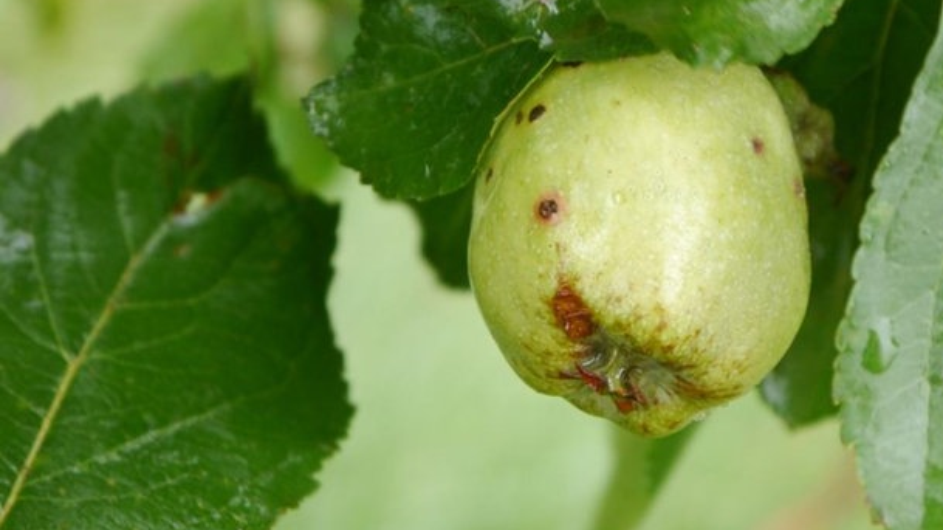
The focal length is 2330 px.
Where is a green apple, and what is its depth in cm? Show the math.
Position in the image: (643, 239)
Opposite edges: (637, 431), (652, 56)
Apparent size = √((652 − 637)² + (431 − 56)²) = 375 px
Actual size ≈ 5.4 cm
Distance from the camera = focal length × actual size / apparent size = 2330 × 5.4 / 375 = 33.6 cm
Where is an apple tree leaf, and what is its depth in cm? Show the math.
Position in the image: (420, 89)
Opposite edges: (364, 182), (463, 11)
Apparent size = √((463 − 364)² + (182 − 11)²) = 198 px
Actual size ≈ 3.0 cm
Distance from the camera = focal length × actual size / apparent size = 2330 × 3.0 / 198 = 35.3 cm
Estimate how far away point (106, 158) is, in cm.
43.5
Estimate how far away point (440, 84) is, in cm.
35.7
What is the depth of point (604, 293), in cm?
32.4
